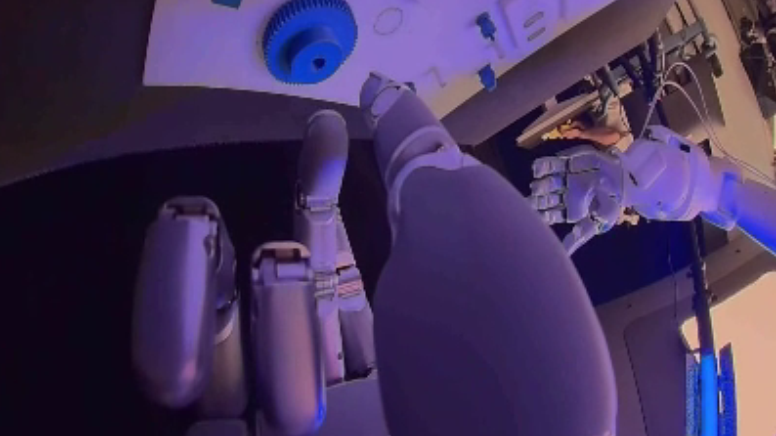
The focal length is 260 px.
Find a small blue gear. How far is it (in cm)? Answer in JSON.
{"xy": [307, 38], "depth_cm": 13.1}
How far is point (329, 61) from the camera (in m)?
0.152
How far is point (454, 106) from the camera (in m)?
0.394
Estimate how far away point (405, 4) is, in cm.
16.3
